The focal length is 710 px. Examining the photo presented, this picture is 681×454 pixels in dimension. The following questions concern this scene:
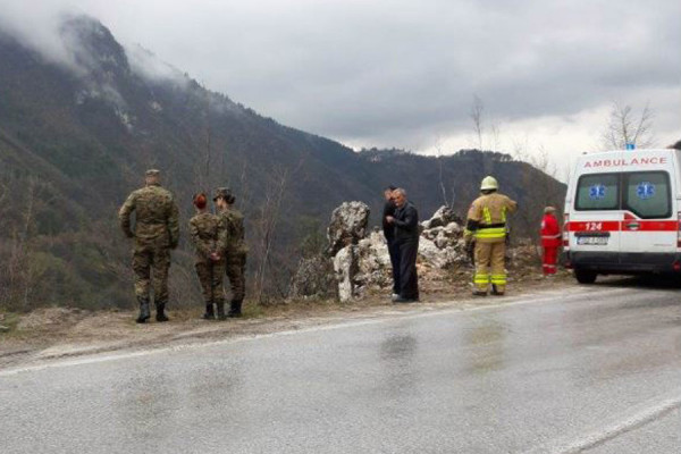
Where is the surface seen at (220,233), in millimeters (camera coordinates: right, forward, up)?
(-1457, 8633, -76)

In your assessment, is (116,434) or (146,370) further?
(146,370)

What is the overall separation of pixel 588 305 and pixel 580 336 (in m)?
2.56

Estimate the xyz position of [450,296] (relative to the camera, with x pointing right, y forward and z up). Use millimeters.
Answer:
(1723, 11156, -1098)

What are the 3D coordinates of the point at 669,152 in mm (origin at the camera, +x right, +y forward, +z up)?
(5288, 11414, 1196)

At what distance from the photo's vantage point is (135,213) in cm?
841

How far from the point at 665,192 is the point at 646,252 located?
1003 millimetres

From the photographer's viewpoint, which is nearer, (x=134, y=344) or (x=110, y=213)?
(x=134, y=344)

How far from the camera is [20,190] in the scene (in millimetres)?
57688

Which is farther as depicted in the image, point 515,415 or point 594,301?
point 594,301

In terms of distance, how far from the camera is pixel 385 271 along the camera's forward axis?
14695 millimetres

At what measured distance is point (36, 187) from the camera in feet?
114

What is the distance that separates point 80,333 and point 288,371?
3.03 metres

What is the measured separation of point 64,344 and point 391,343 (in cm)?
312

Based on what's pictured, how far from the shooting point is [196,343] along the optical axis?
6754 millimetres

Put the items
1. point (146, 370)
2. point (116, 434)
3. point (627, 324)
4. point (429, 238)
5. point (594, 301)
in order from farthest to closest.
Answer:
point (429, 238) > point (594, 301) > point (627, 324) > point (146, 370) > point (116, 434)

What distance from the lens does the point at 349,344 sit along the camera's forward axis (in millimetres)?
6730

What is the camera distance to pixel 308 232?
28969mm

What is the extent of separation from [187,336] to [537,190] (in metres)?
18.3

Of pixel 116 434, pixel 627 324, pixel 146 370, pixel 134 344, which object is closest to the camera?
pixel 116 434

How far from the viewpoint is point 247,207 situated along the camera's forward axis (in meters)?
18.0

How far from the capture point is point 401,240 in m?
10.4

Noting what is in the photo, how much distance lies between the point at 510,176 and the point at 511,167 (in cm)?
69
